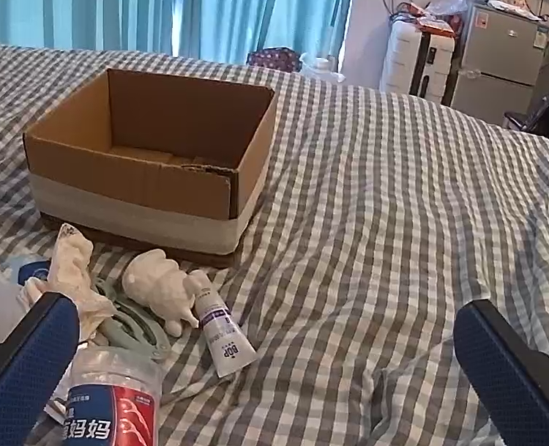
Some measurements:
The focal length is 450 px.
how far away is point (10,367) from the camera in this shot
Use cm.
7cm
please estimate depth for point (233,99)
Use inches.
20in
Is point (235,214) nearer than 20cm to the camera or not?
nope
